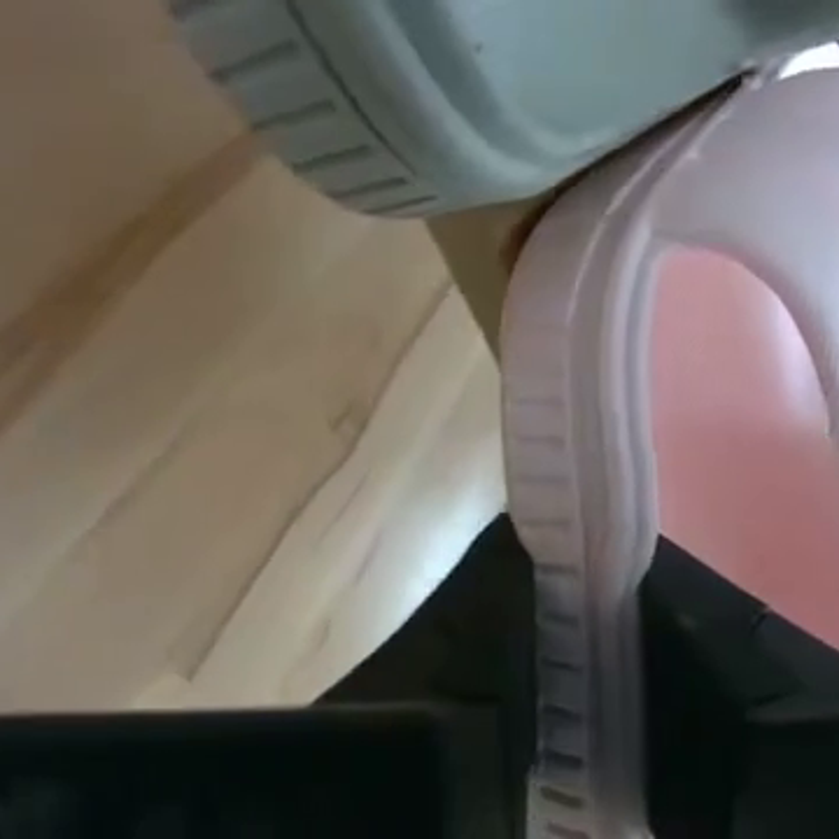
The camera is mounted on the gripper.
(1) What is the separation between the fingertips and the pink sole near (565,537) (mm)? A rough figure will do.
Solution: 25
